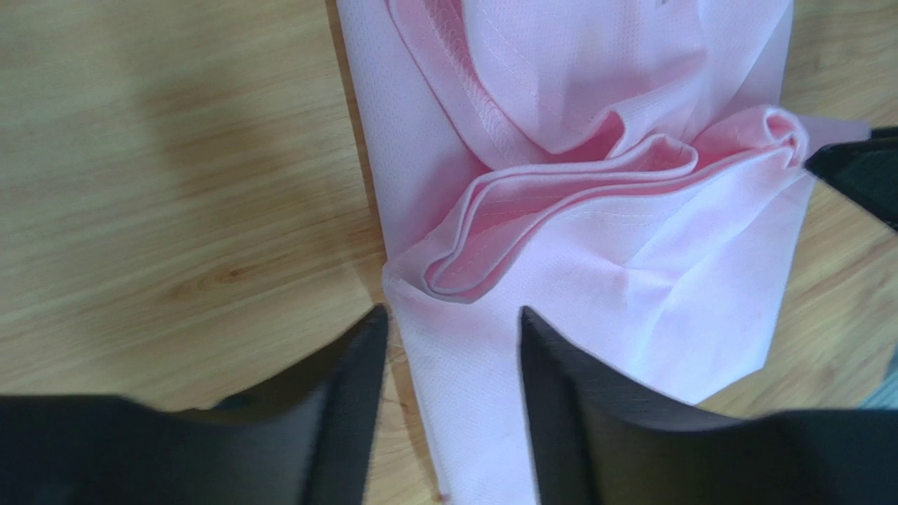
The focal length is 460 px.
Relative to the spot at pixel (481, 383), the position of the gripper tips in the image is higher.
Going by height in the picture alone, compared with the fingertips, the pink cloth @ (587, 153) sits higher.
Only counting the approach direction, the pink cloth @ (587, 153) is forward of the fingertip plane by 68mm.
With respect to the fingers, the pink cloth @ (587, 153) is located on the right.
